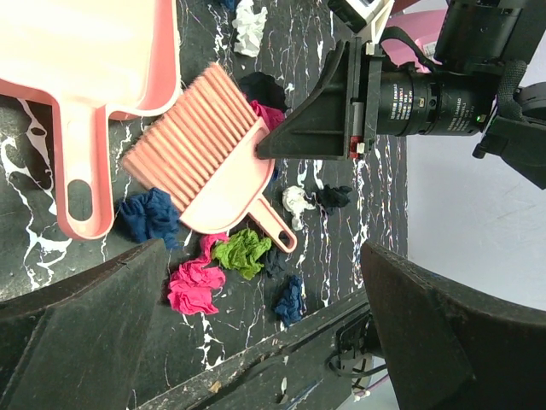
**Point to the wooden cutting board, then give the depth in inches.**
This image doesn't seem to have a wooden cutting board in it.

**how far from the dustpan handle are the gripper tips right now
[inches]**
Around 4.3in to the dustpan handle.

